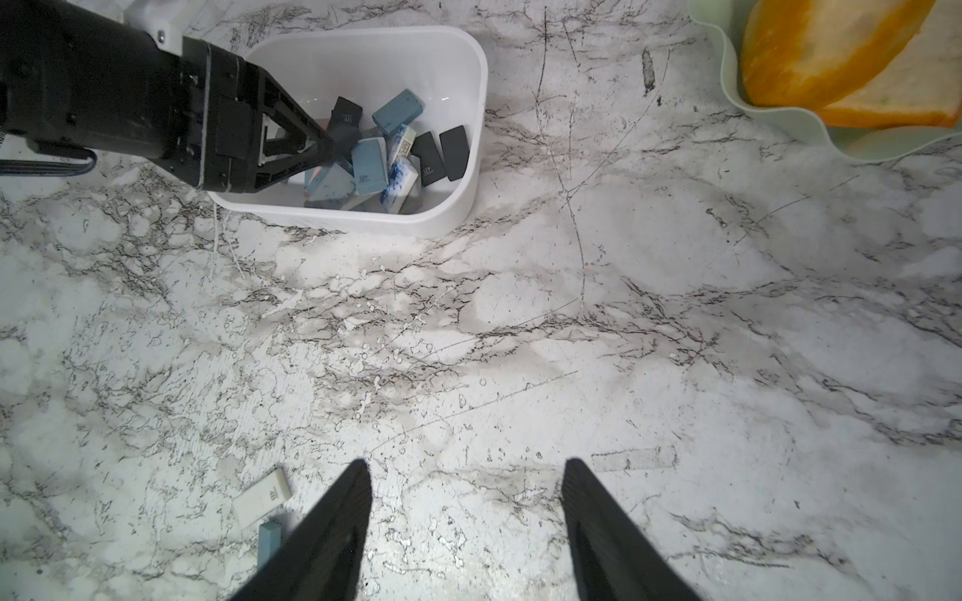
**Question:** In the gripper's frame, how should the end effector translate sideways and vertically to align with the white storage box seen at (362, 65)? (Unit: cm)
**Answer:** Shift 10.5cm to the left and 12.4cm up.

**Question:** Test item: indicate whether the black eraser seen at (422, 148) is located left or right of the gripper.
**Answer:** Left.

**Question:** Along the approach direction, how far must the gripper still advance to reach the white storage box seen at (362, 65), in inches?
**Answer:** The white storage box seen at (362, 65): 12.5in.

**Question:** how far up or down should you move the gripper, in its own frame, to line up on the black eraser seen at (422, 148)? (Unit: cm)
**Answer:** In the gripper frame, the vertical correction needed to align with the black eraser seen at (422, 148) is 5.7cm up.

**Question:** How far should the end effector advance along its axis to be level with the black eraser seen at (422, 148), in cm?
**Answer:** 28.4cm forward.

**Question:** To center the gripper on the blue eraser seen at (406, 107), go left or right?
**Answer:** Easy: left.

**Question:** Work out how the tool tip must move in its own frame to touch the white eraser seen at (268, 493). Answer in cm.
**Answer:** Shift 16.9cm to the left, 18.0cm down and 11.8cm forward.

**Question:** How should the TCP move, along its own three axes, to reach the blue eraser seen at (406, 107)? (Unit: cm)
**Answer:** The TCP reaches the blue eraser seen at (406, 107) after a tool-frame translation of 6.5cm to the left, 9.1cm up and 31.0cm forward.

